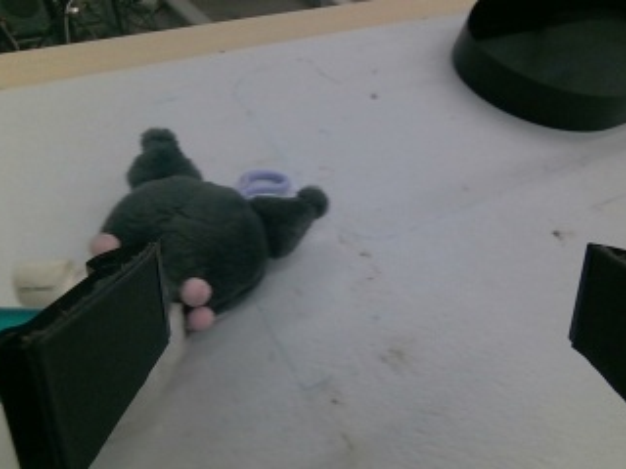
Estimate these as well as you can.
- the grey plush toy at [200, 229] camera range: 6 inches
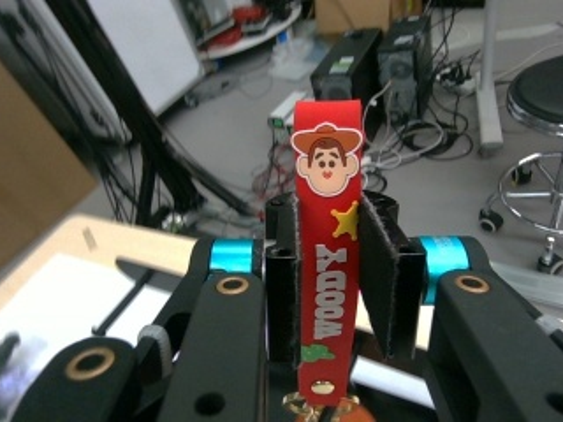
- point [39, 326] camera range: 19 inches
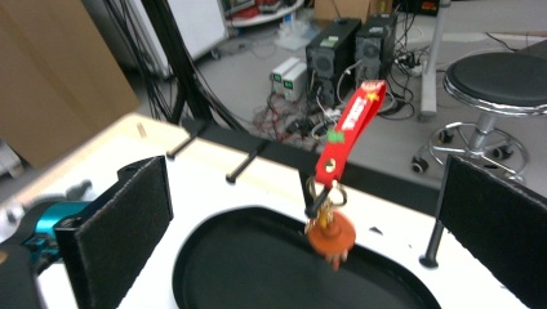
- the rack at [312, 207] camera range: 7 inches
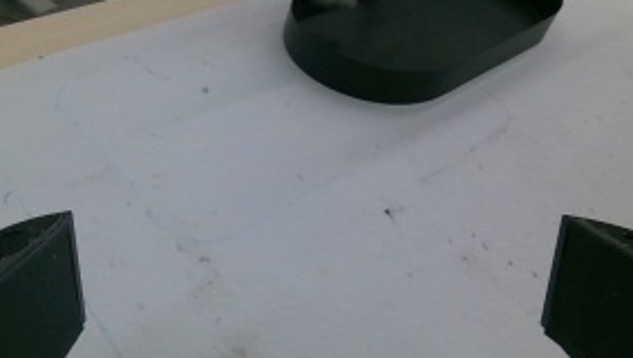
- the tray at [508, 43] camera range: 17 inches
